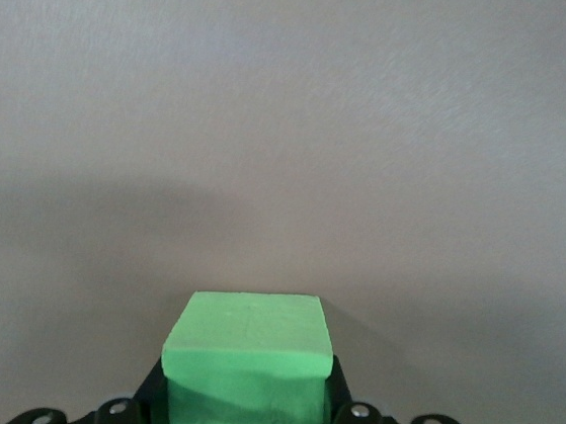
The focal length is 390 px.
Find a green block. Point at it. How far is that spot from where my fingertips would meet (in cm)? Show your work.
Where the fingertips would meet: at (249, 385), depth ~ 16.4 cm
Green block: at (247, 358), depth ~ 12.6 cm
Forward = object depth - fingertip depth = 12.6 - 16.4 = -3.8 cm
Right of the fingertips ~ 0.2 cm
Down from the fingertips ~ -2.3 cm
Total distance = sqrt(forward**2 + right**2 + down**2) = sqrt((-3.8)**2 + 0.2**2 + (-2.3)**2) = 4.4 cm
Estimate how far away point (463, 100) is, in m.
0.168
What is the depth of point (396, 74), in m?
0.165
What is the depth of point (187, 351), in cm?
12.6
